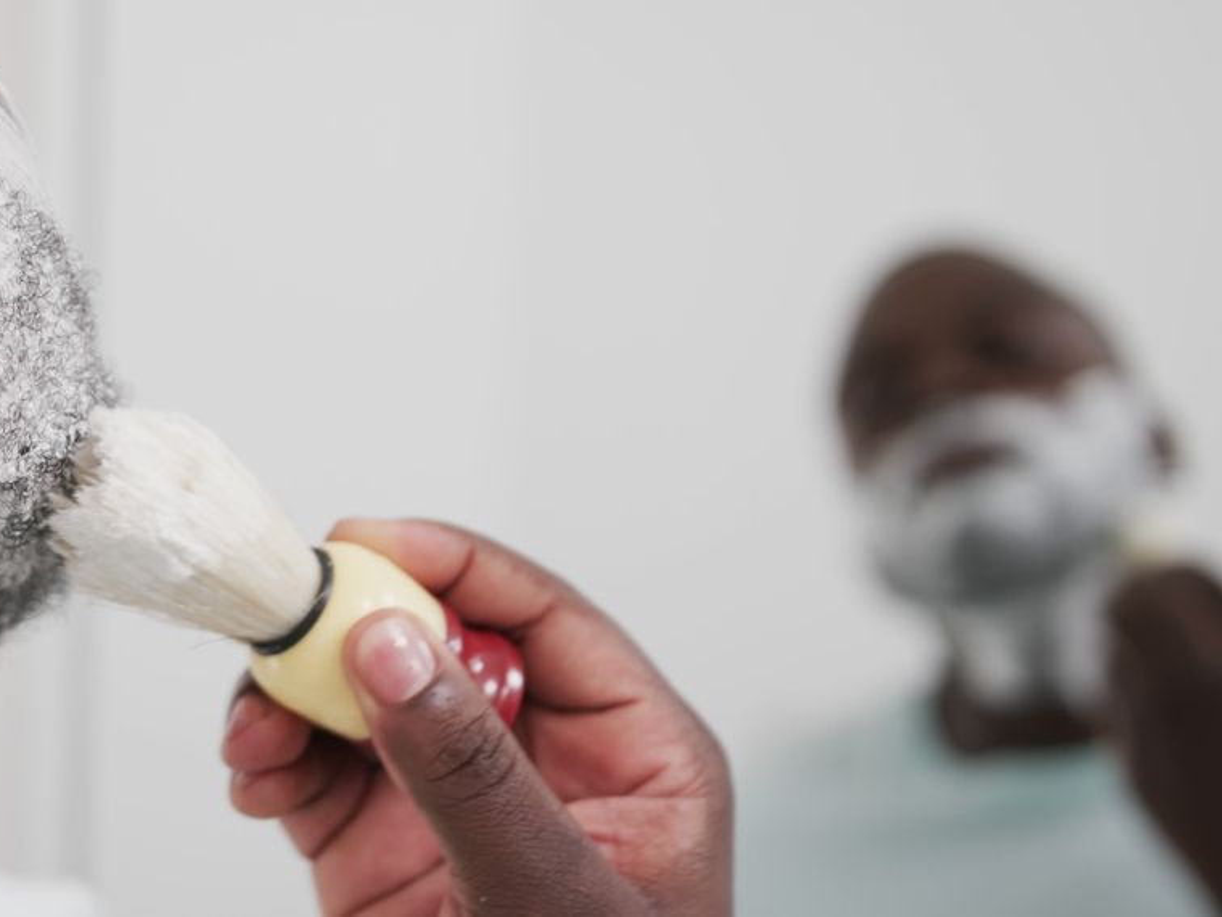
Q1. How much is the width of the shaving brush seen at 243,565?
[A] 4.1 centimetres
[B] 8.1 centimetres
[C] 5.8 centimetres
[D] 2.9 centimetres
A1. D

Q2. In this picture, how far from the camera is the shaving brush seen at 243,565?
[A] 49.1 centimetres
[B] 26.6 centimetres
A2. A

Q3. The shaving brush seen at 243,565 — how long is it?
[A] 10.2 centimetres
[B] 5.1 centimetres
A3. A

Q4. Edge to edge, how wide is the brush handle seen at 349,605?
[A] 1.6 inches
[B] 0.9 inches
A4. A

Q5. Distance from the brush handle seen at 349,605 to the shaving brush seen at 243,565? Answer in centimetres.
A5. 2.6 centimetres

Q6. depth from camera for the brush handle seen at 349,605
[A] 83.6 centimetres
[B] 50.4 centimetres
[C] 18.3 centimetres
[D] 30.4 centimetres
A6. B

